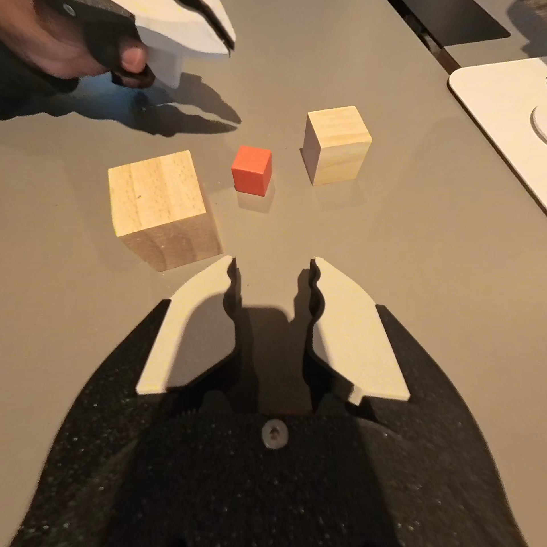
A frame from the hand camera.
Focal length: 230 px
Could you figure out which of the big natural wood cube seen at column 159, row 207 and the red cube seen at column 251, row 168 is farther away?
the red cube
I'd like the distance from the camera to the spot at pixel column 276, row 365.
5.8 inches
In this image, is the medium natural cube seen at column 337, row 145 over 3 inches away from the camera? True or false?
true
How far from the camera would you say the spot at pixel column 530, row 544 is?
4.5 inches
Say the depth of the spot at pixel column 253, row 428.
1.9 inches
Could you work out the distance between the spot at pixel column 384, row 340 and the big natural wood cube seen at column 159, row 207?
5.1 inches
